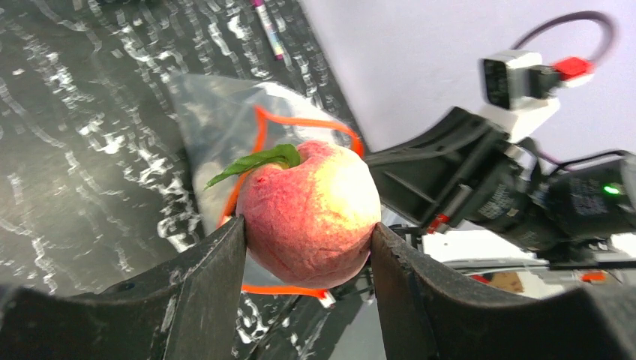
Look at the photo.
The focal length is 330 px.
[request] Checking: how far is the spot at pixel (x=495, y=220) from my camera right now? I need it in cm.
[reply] 27.6
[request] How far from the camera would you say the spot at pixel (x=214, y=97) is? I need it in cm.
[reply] 47.9
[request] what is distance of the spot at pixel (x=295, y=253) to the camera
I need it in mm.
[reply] 132
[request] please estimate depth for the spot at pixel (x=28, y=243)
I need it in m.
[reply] 0.289
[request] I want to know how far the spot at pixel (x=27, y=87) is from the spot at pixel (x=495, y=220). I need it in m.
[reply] 0.454
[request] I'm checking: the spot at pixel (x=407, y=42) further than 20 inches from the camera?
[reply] yes
